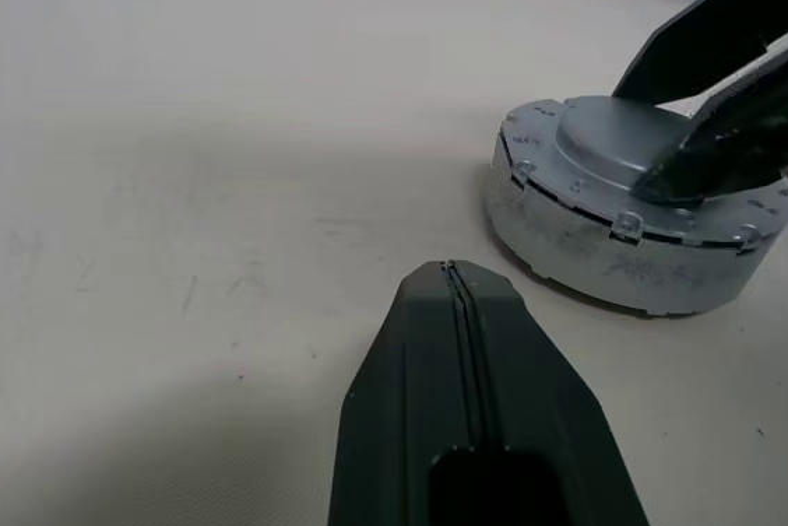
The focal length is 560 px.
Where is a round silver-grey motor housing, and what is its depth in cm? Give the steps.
Location: (570, 160)
Edge pixels: (493, 158), (769, 250)
Size in the image = sqrt((769 - 493)^2 + (250 - 158)^2) = 291 px
Real size: about 8.2 cm
Distance = focal length * real size / size in the image = 560 * 8.2 / 291 = 15.8 cm
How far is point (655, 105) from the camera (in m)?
0.20
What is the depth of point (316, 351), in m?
0.13
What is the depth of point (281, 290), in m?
0.15
